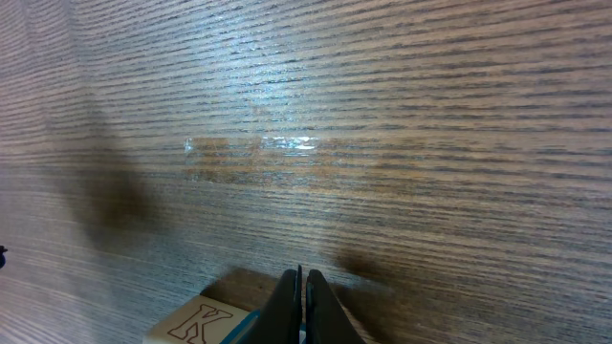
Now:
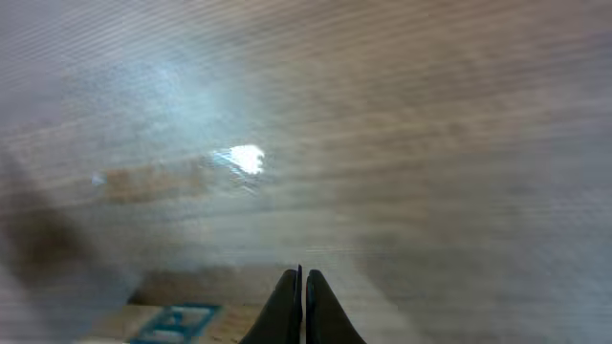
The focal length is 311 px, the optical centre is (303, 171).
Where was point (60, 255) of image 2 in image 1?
[136, 224]
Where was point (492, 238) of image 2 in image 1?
out of view
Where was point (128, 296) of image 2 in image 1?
[203, 287]
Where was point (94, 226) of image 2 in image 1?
[176, 200]
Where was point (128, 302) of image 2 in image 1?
[201, 293]
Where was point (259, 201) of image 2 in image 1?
[405, 209]
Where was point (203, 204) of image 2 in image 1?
[320, 198]
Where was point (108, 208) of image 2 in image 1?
[196, 182]
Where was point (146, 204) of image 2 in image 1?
[244, 186]
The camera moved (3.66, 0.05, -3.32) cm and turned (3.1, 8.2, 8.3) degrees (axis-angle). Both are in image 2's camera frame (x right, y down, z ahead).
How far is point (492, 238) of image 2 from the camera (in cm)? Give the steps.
Same point in image 1: out of view, so can't triangulate
Depth ≈ 10.6 cm
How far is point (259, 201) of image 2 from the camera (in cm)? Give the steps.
Same point in image 1: (405, 209)
Lens distortion: small
Without the rotation = (405, 209) rotated by (-3.1, -8.2, -8.3) degrees = (364, 213)
Parallax in x = 364 − 259 = 105 px
Pixels from centre = 364 − 303 = 61 px
Depth = (focal length × move right − pixels from centre × move ahead) ÷ parallax = (311 × 3.66 − 61 × (-3.32)) ÷ 105 = (1138.26 − (-202.52)) ÷ 105 = 1340.78 ÷ 105 = 12.8 cm
